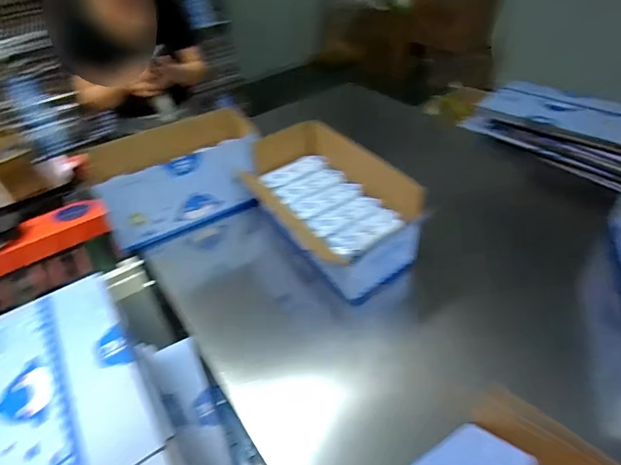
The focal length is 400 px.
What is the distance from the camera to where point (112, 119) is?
2.05 metres

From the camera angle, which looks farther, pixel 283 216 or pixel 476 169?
pixel 476 169

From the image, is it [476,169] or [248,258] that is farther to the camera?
[476,169]

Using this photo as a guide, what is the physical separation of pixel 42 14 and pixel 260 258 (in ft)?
5.50

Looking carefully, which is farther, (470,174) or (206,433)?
(470,174)

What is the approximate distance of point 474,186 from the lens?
1881mm

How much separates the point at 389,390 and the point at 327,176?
0.58 m

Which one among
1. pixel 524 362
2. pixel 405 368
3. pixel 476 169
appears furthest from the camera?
pixel 476 169

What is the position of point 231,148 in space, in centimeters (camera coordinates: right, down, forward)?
(-20.4, -21.7, 103.5)

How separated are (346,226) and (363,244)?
7.0 centimetres

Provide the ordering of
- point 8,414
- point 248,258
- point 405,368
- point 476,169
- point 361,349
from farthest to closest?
point 476,169 > point 248,258 > point 361,349 > point 405,368 > point 8,414

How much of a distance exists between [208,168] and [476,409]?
0.80 m

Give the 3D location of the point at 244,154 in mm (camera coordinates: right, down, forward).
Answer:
(-174, -205, 1051)

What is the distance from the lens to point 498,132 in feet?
5.53

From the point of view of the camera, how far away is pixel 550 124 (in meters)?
1.44

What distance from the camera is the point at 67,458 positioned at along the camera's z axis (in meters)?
0.55

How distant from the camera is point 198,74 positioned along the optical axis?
6.144ft

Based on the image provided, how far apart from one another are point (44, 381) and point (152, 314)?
1.631ft

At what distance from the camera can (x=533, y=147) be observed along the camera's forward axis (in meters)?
1.52

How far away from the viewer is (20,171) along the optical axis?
1.14 meters

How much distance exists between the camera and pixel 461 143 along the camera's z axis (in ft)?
6.39

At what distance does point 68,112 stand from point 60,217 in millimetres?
1086

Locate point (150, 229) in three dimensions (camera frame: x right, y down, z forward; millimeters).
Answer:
(-422, -8, 1057)
